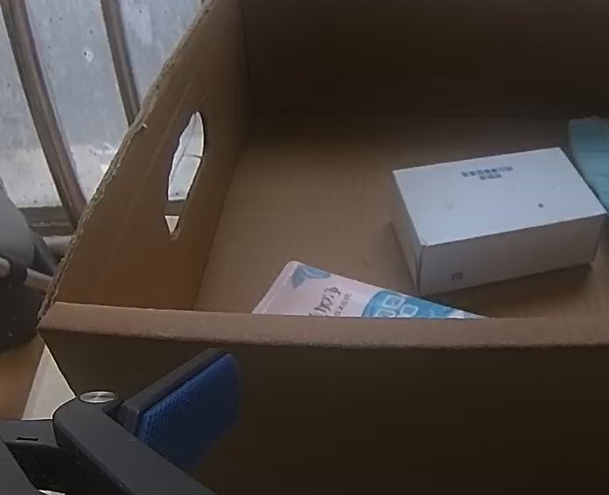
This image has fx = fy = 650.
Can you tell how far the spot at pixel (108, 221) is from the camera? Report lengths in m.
0.249 m
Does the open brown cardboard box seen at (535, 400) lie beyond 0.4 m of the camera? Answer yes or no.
no
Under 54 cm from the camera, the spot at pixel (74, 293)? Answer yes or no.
yes
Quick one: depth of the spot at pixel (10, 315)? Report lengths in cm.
79.3 cm
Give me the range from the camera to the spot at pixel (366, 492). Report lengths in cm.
23.2 cm
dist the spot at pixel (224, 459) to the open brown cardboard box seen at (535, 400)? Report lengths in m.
0.108 m
